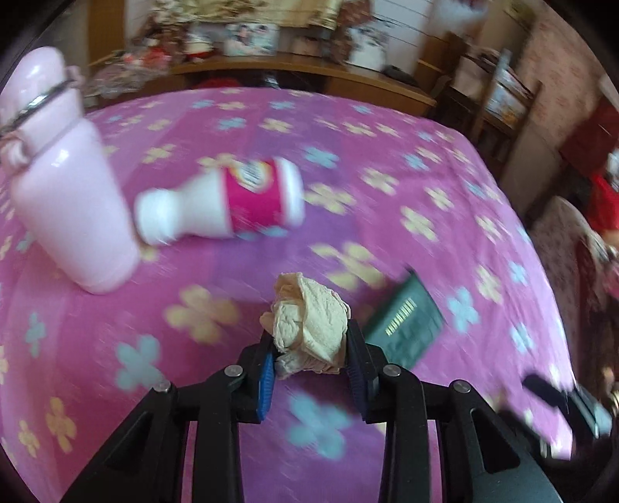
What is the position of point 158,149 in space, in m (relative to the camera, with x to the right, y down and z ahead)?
(-0.182, -0.140, 0.219)

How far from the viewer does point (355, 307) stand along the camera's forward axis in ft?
0.503

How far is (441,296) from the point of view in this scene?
16.9 centimetres

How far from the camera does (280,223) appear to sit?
0.501 feet

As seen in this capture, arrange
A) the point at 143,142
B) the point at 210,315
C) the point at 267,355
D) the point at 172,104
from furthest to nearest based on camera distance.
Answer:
the point at 172,104 > the point at 143,142 > the point at 210,315 > the point at 267,355

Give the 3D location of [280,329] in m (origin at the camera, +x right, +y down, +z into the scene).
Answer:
(-0.011, 0.025, 0.090)

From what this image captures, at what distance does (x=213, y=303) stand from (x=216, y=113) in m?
0.298

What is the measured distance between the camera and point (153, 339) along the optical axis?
11.8cm

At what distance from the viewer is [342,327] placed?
10.1cm

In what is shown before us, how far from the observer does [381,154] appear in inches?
10.75

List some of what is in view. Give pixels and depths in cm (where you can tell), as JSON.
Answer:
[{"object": "pink label", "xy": [255, 202], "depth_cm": 13.6}, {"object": "pink flask", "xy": [65, 186]}, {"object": "pink flowered tablecloth", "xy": [426, 186], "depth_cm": 25.3}, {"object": "crumpled beige paper wad", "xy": [310, 325], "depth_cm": 9.1}, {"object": "dark green packet", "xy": [406, 325], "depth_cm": 13.1}]

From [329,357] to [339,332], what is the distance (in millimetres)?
12

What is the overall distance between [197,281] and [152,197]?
6.5 centimetres

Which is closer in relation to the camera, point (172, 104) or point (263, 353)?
point (263, 353)

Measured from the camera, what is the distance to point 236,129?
10.13 inches

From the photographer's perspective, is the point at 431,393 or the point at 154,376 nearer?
the point at 431,393

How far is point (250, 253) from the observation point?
0.532ft

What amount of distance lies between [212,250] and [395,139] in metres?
0.314
